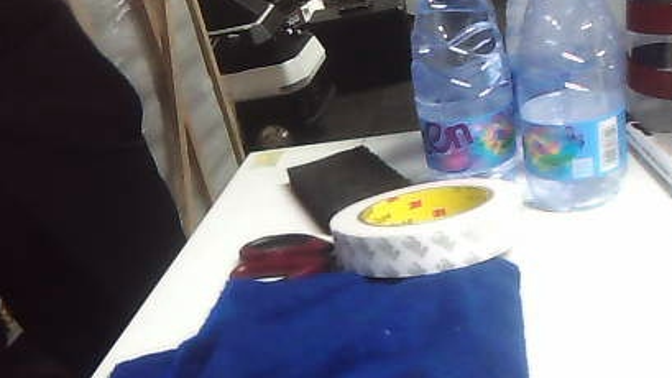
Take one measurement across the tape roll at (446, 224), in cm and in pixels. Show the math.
Real size ~ 10.9 cm
Edges: (336, 245), (518, 211)
Apparent size = sqrt((518 - 336)**2 + (245 - 211)**2) = 185 px
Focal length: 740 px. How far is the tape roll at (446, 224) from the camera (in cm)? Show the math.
Depth = focal length * real size / apparent size = 740 * 10.9 / 185 = 43.6 cm
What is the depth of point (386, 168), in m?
0.574
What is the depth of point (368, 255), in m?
0.424
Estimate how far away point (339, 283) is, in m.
0.427
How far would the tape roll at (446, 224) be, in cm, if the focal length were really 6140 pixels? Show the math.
Depth = focal length * real size / apparent size = 6140 * 10.9 / 185 = 361.8 cm
